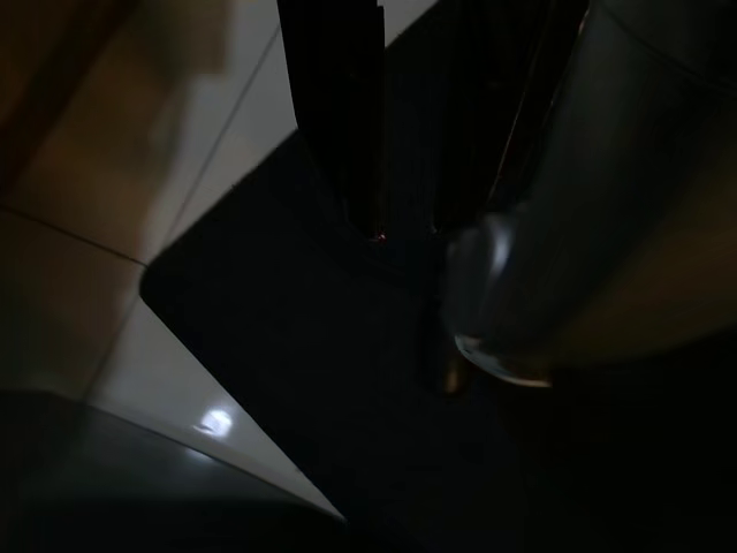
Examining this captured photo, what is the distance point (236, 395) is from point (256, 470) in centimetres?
10.0

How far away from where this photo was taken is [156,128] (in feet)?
2.58

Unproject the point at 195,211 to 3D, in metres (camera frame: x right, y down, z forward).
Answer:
(-0.273, -0.115, 0.717)

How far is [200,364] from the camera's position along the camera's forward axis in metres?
0.62

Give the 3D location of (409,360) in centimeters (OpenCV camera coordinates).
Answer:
(5.3, 9.9, 60.2)

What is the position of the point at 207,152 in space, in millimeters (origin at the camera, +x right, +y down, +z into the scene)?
(-267, -219, 754)

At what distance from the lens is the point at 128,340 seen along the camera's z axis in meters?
0.65

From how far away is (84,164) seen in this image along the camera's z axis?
0.78m

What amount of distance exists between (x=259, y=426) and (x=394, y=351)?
204 mm

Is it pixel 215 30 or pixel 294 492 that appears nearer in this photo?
pixel 294 492

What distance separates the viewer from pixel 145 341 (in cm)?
64.2

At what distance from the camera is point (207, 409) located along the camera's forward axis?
2.010 feet

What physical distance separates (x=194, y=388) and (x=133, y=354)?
106mm

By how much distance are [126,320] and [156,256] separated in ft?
0.34

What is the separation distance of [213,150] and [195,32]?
0.26 m

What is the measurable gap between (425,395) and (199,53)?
0.71 m

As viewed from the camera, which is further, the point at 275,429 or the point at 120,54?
the point at 120,54

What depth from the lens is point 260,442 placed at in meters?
0.60

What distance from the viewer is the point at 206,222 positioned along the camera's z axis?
68.0 centimetres

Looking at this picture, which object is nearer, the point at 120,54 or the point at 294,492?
the point at 294,492

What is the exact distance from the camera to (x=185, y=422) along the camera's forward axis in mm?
610
